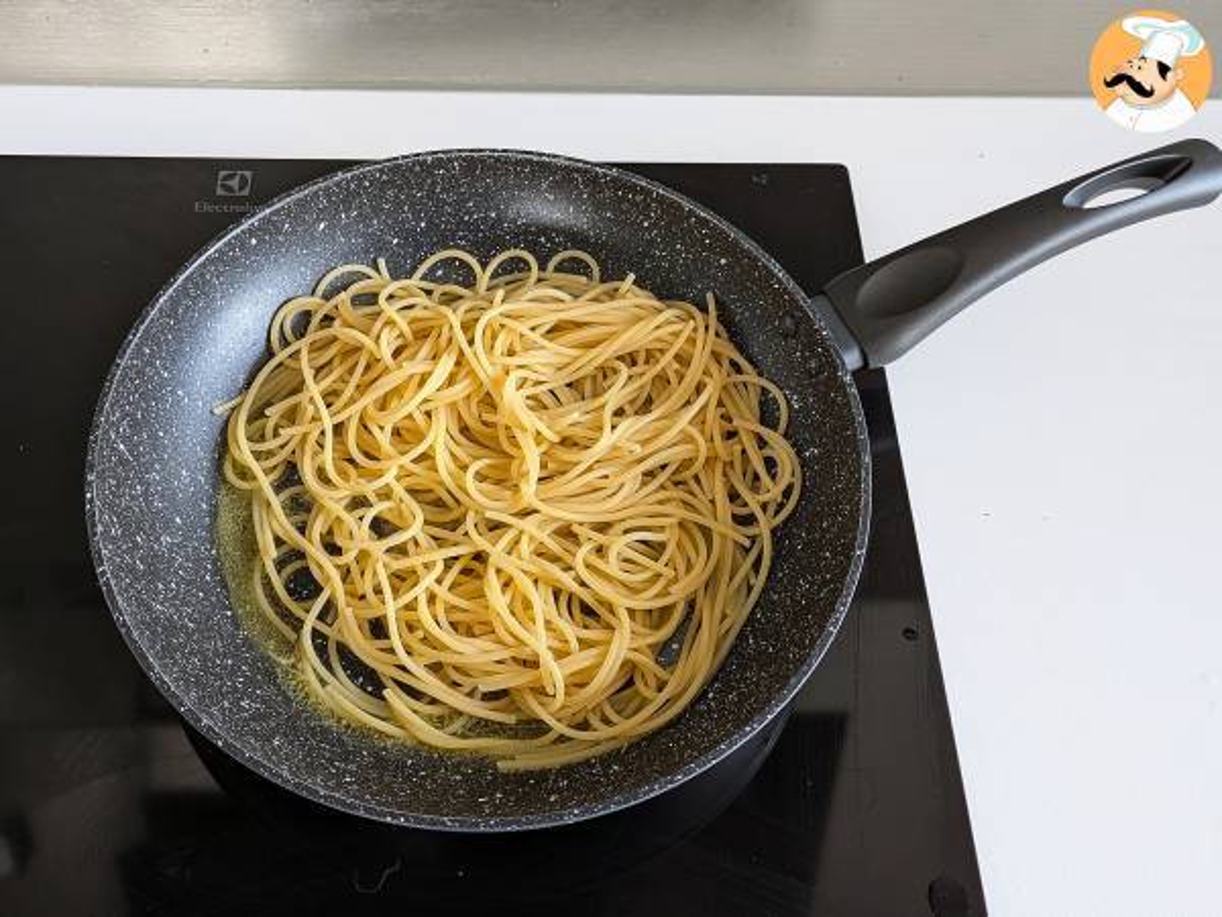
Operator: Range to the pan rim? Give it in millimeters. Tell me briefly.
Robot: Approximately 564 millimetres.
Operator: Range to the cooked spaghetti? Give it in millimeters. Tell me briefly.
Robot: Approximately 674 millimetres.
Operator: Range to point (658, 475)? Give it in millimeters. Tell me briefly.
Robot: Approximately 692 millimetres.
